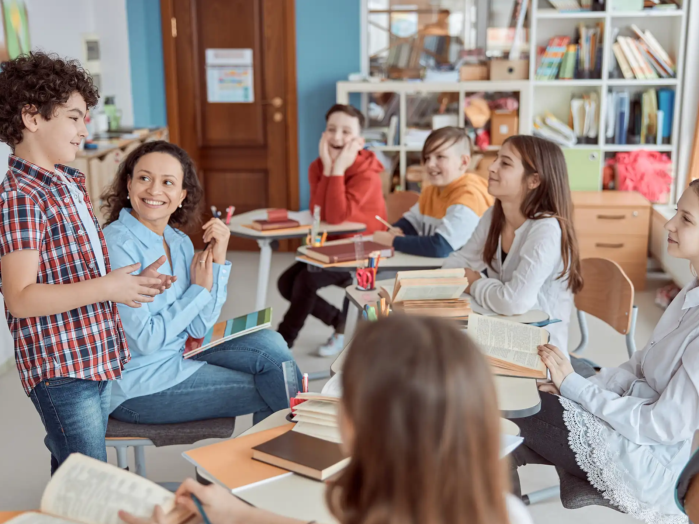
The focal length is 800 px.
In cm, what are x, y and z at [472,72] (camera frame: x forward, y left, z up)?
(557, -85, 131)

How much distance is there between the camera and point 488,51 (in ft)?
18.9

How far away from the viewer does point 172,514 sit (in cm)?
125

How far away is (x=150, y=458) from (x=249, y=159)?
3.56 meters

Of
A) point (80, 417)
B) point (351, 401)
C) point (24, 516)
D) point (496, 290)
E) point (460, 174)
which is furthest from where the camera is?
point (460, 174)

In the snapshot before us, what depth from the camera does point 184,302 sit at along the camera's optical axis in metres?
2.23

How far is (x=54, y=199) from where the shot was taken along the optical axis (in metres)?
1.71

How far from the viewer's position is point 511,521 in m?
1.03

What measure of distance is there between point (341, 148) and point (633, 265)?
7.20 ft

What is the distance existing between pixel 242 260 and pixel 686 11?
11.5 ft

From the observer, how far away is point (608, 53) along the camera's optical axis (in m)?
5.47

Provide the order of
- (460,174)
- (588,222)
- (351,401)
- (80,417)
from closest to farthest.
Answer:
(351,401) → (80,417) → (460,174) → (588,222)

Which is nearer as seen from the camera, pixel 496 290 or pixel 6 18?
pixel 496 290

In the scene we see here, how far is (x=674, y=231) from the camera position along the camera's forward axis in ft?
6.48

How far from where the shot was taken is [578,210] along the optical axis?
516cm

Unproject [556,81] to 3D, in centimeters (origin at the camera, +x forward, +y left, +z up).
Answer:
(555, -142, 124)

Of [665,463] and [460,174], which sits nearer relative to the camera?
[665,463]

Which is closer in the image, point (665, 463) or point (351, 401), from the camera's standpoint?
point (351, 401)

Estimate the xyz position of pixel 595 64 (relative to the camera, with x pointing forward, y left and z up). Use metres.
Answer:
(5.56, -1.68, 1.36)

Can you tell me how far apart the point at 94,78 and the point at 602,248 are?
362cm

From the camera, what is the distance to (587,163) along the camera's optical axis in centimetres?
563

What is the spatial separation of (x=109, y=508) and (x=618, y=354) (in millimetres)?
3333

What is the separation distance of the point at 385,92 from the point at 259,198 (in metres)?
1.29
